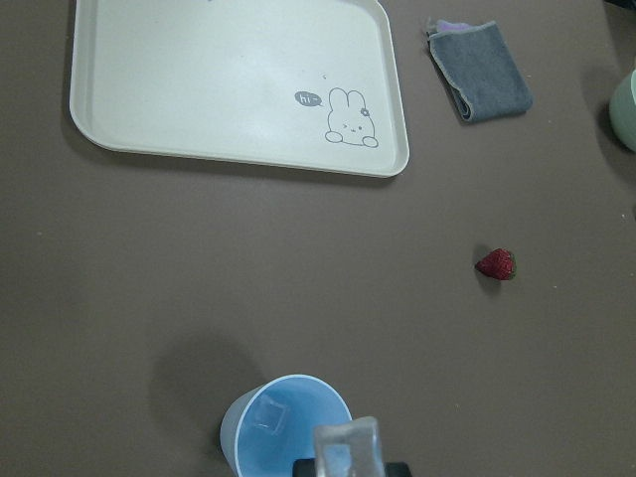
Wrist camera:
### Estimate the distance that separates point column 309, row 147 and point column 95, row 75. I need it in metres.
approx. 0.187 m

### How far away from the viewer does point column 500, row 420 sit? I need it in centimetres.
approx. 43.6 cm

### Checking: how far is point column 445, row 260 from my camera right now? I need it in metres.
approx. 0.465 m

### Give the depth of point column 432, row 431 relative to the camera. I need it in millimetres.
approx. 404 mm

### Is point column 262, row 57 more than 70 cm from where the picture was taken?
no

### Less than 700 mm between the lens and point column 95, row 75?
yes

